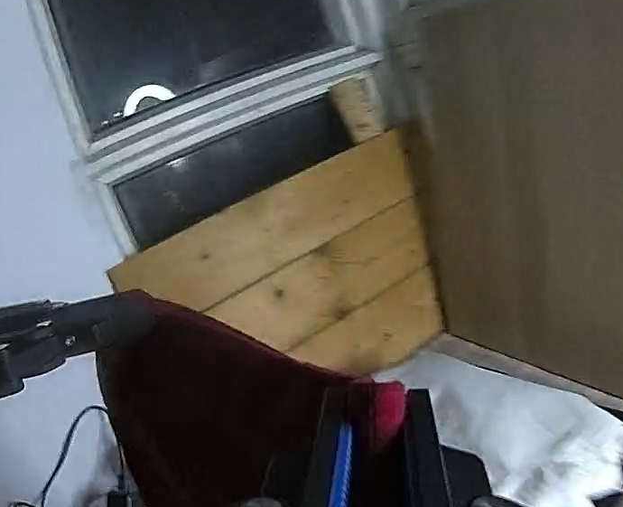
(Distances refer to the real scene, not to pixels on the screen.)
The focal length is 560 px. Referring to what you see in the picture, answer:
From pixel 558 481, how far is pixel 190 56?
61.2 cm

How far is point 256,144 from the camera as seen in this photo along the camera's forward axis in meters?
0.691

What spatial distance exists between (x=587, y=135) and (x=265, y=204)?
1.188 feet

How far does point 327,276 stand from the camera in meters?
0.673

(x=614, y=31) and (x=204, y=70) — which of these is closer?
(x=614, y=31)

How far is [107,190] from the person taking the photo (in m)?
0.599

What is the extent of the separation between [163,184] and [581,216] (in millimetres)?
458

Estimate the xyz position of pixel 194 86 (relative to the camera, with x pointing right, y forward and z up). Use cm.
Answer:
(-14.9, 66.4, 20.7)

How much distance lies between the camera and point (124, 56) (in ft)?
2.015

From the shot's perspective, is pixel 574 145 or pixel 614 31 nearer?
pixel 614 31

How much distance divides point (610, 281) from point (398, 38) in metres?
0.392

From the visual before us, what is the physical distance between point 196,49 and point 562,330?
0.544 m

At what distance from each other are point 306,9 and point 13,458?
679 millimetres

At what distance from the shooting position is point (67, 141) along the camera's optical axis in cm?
57.8

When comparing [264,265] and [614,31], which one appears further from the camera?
[264,265]

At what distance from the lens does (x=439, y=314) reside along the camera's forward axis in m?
0.732

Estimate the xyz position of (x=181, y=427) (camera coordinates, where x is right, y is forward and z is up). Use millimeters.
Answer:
(-44, 177, -57)

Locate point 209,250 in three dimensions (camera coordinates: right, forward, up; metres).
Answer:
(-0.114, 0.614, 0.003)

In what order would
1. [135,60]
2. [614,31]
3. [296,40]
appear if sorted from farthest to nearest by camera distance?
[296,40], [135,60], [614,31]

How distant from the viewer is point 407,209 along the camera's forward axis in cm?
72.9

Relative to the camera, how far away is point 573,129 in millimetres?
465

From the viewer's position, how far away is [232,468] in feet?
0.505

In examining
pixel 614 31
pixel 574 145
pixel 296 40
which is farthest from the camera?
pixel 296 40
